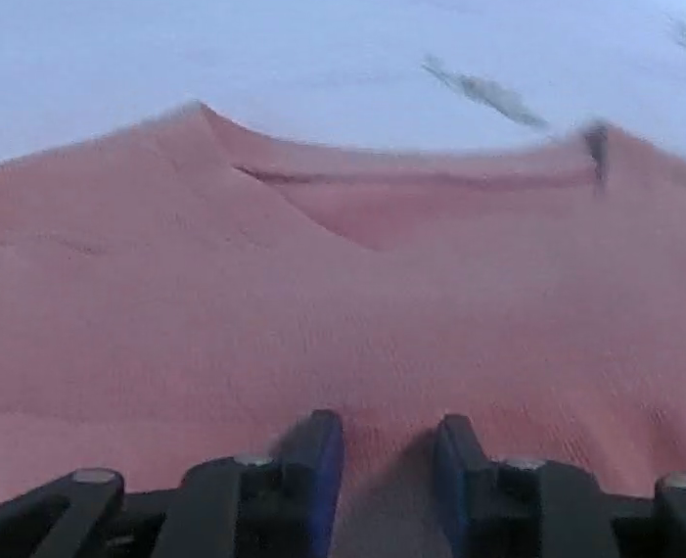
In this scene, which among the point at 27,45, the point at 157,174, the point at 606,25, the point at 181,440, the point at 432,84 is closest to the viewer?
the point at 181,440

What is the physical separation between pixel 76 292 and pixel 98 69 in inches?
4.79

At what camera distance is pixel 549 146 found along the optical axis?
302 millimetres

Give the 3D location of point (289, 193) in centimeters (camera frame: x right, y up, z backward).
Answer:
(-1.7, 2.8, -23.4)

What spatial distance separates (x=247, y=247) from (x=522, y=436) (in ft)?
0.307

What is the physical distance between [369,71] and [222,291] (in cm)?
15.8

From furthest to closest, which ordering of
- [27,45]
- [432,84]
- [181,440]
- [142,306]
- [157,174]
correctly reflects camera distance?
[432,84], [27,45], [157,174], [142,306], [181,440]

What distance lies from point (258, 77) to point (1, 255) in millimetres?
142

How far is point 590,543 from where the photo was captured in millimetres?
80

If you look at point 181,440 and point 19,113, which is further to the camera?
point 19,113

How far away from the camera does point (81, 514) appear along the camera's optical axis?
0.087 m

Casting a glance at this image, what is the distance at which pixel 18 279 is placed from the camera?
0.177m

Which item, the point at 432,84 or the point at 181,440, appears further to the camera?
the point at 432,84

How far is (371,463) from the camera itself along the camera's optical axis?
6.22 inches

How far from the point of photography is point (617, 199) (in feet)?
0.933

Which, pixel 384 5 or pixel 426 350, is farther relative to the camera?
pixel 384 5

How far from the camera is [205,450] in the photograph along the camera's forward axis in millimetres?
157

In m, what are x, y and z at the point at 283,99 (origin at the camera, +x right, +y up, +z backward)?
(-0.024, 0.071, -0.280)

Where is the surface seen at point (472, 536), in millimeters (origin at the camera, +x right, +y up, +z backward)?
(19, -39, -104)

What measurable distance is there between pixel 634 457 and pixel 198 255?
0.130m

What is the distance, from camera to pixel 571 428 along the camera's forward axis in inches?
6.99

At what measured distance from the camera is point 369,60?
0.320 meters

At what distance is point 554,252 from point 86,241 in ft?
0.507
